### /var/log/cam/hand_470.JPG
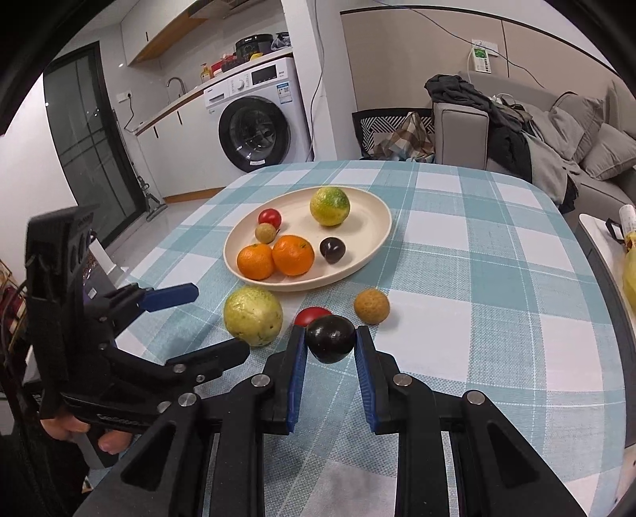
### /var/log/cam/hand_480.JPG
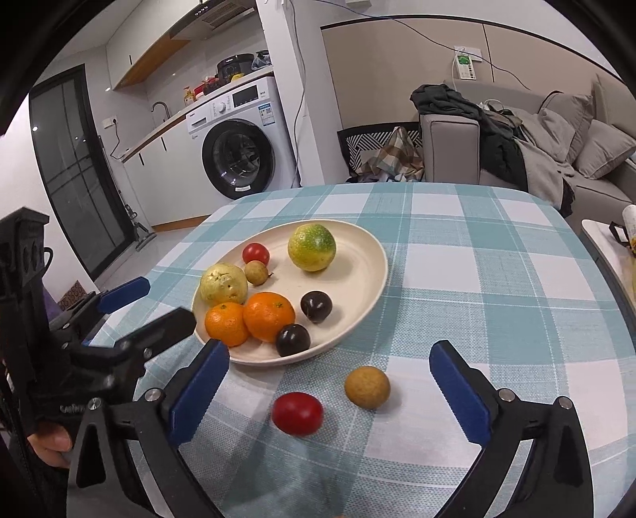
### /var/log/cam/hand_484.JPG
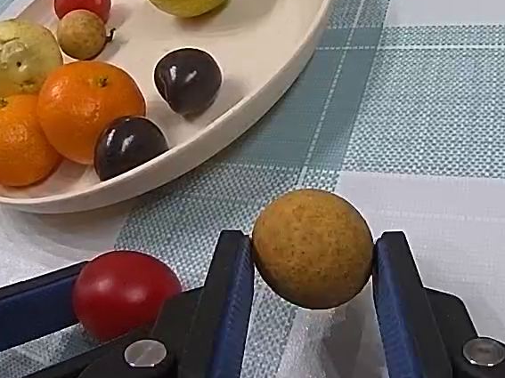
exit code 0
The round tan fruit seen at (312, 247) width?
2.6cm

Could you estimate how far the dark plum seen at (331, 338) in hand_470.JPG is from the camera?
10.9cm

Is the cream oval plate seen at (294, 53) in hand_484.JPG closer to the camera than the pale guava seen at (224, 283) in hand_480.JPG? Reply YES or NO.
YES

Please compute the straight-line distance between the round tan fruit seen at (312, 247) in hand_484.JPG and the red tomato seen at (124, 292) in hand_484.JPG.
5.7cm

